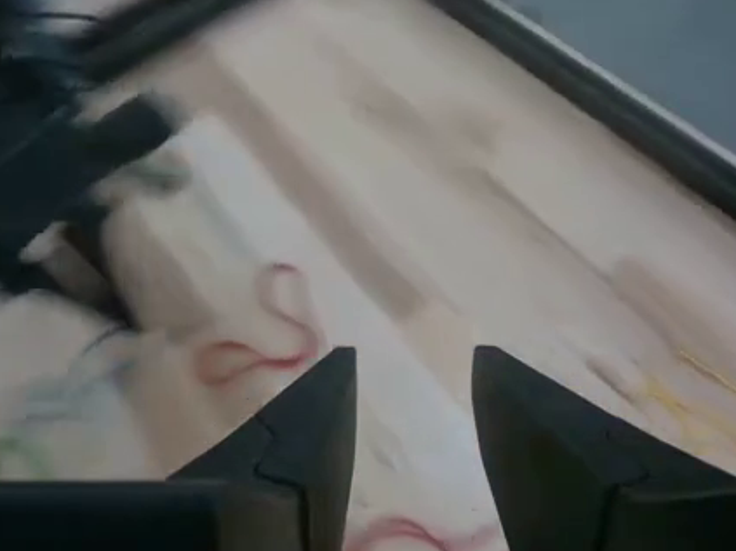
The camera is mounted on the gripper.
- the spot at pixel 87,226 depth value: 28 centimetres.
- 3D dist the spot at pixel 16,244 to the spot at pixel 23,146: 5 centimetres.
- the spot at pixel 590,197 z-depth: 41 centimetres.
